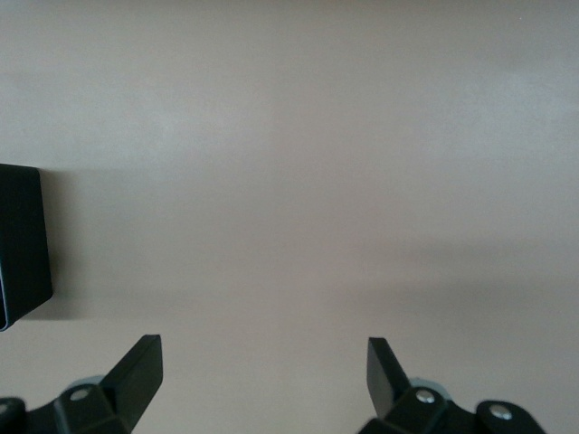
Depth estimate for the spot at 92,226, please.
56.5 centimetres.
Which lies at the greater depth: the spot at 531,70 or the spot at 214,411?
The spot at 214,411.
For this image, determine the depth of the spot at 266,210.
55.2 centimetres.
Camera-to-spot at 480,253 range?
54.8 centimetres.
What's the depth to the spot at 498,54?
51.0 centimetres.
Say the depth of the spot at 175,79.
53.1 centimetres.
